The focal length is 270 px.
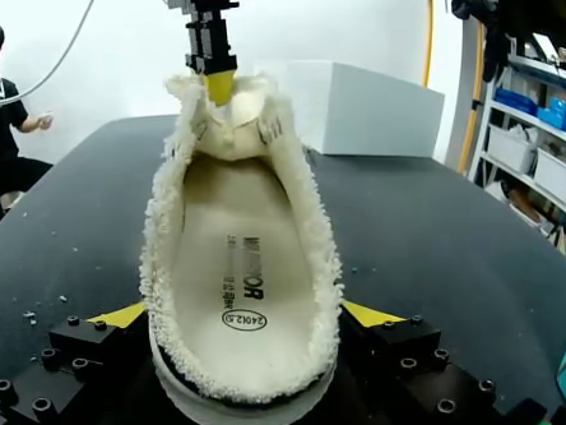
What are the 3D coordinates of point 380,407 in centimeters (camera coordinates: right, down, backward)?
(3.4, 6.2, -6.6)

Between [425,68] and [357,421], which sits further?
[425,68]

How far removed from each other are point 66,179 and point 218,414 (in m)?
0.311

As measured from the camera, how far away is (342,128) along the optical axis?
395 mm

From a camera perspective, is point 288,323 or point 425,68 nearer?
point 288,323

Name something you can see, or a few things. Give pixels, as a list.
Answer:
- insole (244, 254)

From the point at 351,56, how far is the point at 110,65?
136.3 centimetres

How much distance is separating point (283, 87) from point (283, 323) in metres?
0.484

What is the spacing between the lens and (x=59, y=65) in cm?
91.6

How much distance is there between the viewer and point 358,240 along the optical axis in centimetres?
20.6

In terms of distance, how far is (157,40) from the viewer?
105.2cm

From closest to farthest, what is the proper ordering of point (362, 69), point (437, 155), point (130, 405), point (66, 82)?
point (130, 405), point (362, 69), point (66, 82), point (437, 155)

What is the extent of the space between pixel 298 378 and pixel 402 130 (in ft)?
1.543

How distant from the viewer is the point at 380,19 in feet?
4.188

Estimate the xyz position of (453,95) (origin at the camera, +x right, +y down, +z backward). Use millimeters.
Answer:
(1355, -885, -1641)

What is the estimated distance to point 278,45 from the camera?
1.287 m

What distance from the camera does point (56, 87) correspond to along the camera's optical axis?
38.44 inches

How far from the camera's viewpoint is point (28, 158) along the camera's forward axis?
877 millimetres
